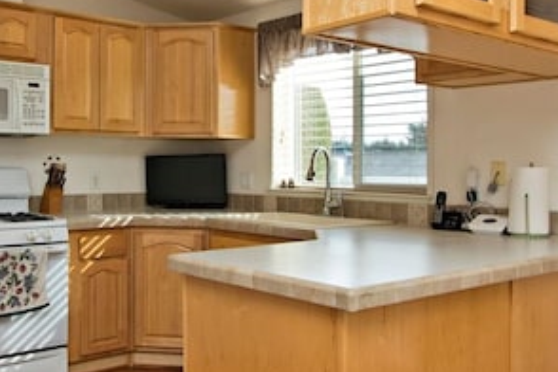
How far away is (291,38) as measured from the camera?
391 centimetres

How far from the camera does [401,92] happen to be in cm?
345

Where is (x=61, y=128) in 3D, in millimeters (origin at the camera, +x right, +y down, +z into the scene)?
(-1289, -343, 3599)

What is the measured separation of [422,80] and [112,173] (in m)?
2.26

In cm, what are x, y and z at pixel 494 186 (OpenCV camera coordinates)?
(95, 0, 295)

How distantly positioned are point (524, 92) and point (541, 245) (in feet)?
2.54

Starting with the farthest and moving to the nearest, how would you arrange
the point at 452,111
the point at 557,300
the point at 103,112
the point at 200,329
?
the point at 103,112
the point at 452,111
the point at 557,300
the point at 200,329

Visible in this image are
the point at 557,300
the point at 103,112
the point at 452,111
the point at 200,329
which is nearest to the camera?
the point at 200,329

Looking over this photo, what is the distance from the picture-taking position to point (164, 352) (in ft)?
12.1

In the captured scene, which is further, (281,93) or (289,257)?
(281,93)

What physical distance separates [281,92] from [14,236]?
194cm

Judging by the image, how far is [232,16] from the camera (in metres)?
4.48

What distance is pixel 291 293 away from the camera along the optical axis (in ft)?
5.27

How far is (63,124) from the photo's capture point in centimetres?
361

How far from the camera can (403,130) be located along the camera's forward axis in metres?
3.45

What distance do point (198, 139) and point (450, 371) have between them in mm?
2792

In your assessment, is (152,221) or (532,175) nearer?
(532,175)

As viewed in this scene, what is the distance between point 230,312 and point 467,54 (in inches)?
48.1

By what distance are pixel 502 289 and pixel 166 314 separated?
2.13 metres

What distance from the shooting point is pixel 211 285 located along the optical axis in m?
1.90

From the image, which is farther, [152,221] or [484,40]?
[152,221]

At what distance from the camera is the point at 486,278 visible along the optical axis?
1.88 metres

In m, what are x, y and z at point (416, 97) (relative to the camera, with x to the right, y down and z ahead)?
(0.70, -0.46, 3.36)
